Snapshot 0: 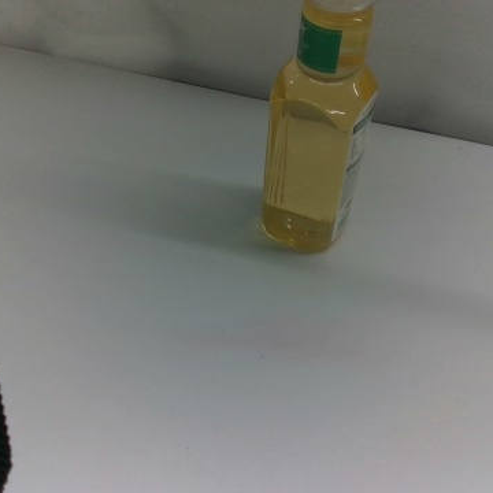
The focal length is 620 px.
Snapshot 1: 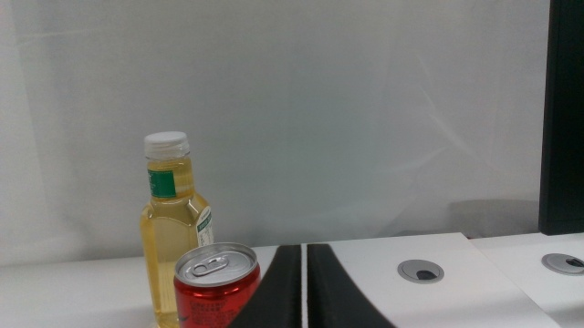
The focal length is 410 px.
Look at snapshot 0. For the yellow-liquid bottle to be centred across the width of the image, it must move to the left.
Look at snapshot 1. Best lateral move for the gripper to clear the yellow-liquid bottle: right.
